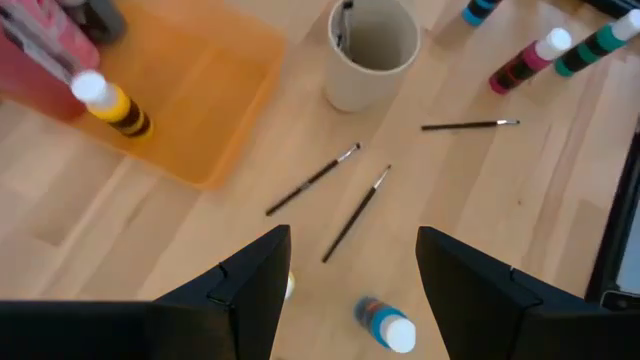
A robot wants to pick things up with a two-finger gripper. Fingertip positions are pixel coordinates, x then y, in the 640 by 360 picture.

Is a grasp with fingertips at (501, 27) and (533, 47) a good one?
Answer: No

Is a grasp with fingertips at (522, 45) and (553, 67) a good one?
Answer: Yes

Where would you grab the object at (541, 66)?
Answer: [[524, 37], [553, 73]]

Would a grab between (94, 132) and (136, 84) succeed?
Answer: Yes

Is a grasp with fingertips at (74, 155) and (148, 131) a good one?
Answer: No

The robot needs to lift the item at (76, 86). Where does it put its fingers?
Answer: [[86, 124], [132, 84]]

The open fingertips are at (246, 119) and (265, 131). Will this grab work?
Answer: No

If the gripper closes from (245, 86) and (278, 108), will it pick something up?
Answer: Yes

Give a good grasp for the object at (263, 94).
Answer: [[252, 91], [271, 104]]

